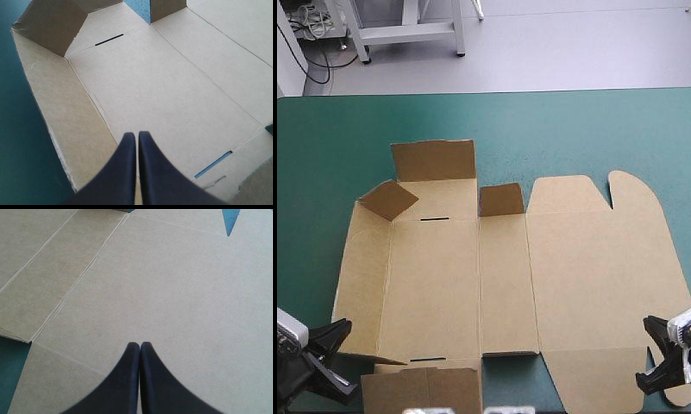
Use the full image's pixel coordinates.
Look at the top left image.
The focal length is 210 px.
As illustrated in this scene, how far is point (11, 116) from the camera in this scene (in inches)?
12.14

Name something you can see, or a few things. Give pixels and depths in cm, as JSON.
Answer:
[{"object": "base panel", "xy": [170, 98], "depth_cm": 32.0}]

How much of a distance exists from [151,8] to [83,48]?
156mm

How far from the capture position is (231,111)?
305mm

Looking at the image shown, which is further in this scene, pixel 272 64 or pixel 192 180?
pixel 272 64

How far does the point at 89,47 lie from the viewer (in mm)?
398

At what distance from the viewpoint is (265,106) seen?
12.17 inches

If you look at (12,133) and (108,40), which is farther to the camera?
(108,40)

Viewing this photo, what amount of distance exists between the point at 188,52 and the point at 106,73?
15.2cm

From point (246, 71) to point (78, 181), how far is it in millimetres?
309

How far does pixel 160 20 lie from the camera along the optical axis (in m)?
0.446

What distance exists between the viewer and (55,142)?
0.191 metres

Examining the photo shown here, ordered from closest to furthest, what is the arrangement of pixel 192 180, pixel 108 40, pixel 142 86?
pixel 192 180
pixel 142 86
pixel 108 40

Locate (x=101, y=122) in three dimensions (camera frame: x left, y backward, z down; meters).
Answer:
(0.047, -0.293, 0.043)

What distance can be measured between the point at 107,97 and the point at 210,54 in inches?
7.84

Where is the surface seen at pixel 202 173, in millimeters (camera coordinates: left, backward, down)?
(-81, -253, 97)

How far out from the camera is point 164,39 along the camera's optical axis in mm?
407

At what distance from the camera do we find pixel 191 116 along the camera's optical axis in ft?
0.988
